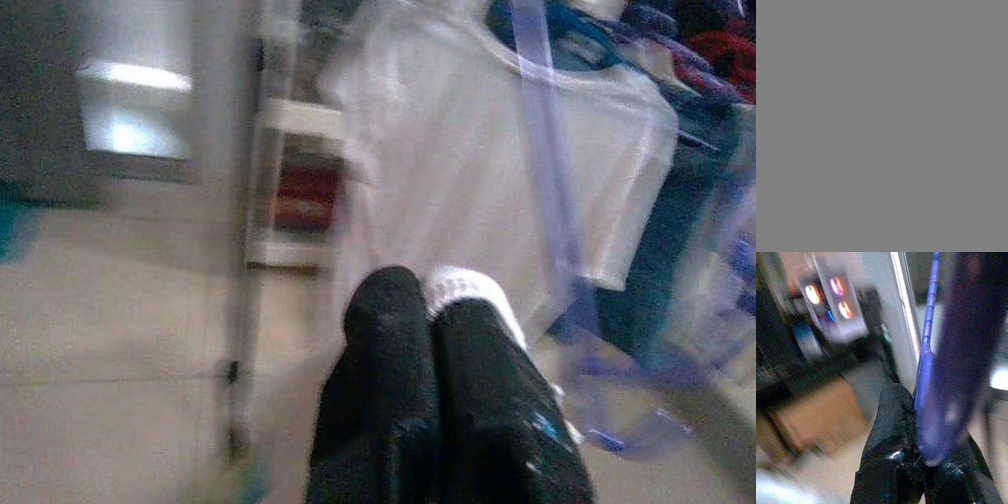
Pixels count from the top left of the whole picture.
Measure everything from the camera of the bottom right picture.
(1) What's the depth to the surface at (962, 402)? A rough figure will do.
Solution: 6 cm.
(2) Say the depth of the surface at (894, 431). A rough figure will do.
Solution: 7 cm.
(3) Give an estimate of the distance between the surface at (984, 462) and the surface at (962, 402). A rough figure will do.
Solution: 2 cm.
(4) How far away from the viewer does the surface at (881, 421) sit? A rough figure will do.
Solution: 7 cm.
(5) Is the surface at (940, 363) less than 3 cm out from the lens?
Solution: No.
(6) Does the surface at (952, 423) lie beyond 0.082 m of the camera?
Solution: No.
